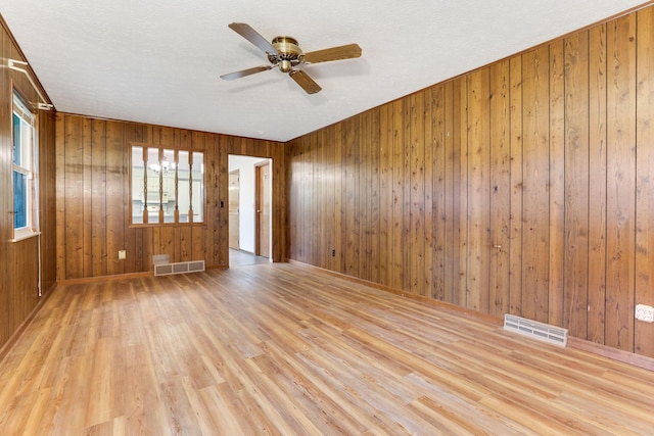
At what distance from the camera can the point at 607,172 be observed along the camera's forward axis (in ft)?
7.64

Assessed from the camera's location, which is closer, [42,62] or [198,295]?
[42,62]

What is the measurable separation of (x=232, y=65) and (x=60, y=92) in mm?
2358

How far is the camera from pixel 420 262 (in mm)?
3715

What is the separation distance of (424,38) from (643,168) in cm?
184

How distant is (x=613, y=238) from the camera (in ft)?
7.56

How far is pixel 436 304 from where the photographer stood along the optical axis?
11.5ft

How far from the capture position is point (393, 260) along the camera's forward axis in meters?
4.08

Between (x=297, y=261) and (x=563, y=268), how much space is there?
4358mm

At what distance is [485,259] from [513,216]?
0.50m

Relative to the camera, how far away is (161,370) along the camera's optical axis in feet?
6.89

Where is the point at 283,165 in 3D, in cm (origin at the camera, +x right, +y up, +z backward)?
(-90, 109, -649)

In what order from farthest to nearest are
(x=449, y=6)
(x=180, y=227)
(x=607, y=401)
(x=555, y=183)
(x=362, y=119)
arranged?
(x=180, y=227), (x=362, y=119), (x=555, y=183), (x=449, y=6), (x=607, y=401)

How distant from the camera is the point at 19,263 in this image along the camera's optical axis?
2.64 metres

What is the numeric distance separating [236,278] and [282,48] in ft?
11.6

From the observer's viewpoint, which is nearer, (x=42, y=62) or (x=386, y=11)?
(x=386, y=11)

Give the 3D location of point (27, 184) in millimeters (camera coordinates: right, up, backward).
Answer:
(-3055, 343, -3174)

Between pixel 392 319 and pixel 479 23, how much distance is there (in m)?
2.64

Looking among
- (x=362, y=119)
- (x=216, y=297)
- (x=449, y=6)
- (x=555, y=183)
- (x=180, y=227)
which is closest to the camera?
(x=449, y=6)

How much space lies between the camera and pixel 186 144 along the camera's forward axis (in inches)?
214

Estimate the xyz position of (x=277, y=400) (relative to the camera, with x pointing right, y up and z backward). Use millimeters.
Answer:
(-284, -1047, -1783)

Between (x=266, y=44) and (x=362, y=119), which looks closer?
(x=266, y=44)

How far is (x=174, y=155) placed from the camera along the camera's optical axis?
213 inches
